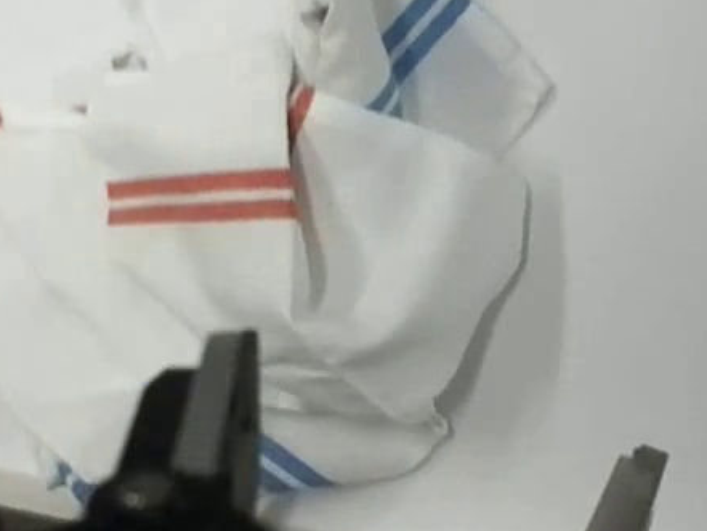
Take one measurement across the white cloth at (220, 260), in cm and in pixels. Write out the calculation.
Physical size ≈ 33.3 cm
Edge pixels: (16, 413), (512, 42)
Size in pixels = √((512 − 16)² + (413 − 42)²) = 619 px
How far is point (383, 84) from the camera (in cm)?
57.6
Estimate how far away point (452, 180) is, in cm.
57.2
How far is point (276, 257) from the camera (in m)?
0.559
